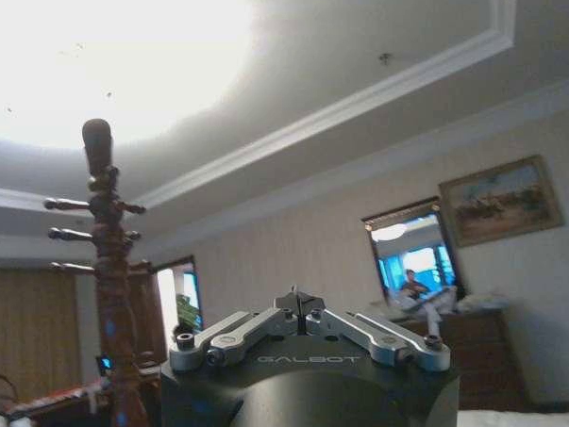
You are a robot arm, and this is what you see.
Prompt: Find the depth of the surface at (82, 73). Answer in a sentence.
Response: Judging by eye, the surface at (82, 73) is 2.00m from the camera.

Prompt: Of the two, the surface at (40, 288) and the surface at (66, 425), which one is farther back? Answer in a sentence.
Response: Of the surface at (40, 288) and the surface at (66, 425), the more remote from the camera is the surface at (40, 288).

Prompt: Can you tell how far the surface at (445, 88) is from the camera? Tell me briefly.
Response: The camera is separated from the surface at (445, 88) by 2.79m.

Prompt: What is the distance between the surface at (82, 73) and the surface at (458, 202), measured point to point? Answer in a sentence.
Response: The Euclidean distance from the surface at (82, 73) to the surface at (458, 202) measures 3.10m.

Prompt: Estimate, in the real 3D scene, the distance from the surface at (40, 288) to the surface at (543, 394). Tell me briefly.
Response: The surface at (40, 288) and the surface at (543, 394) are 5.49m apart.

